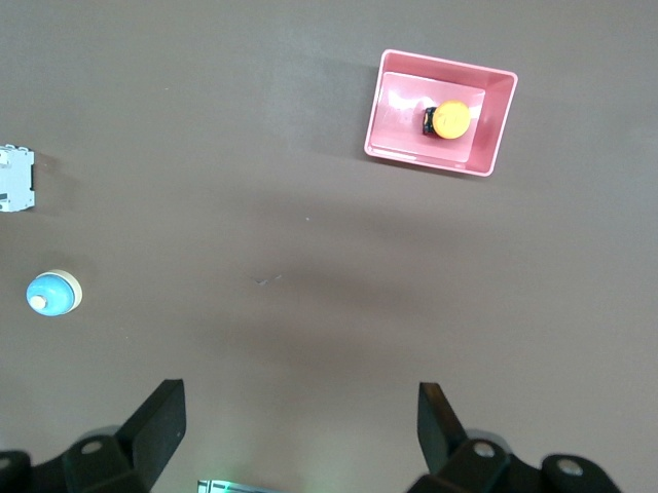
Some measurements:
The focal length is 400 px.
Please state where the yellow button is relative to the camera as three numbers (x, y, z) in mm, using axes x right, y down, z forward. 124, -135, 413
